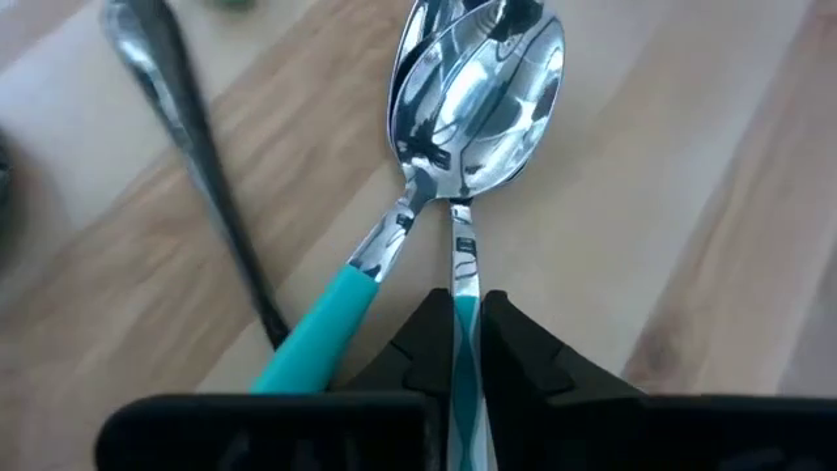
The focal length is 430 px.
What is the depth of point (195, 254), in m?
0.09
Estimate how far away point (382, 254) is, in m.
0.10
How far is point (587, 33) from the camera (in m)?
0.12
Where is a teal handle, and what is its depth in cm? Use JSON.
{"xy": [304, 364], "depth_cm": 8.2}
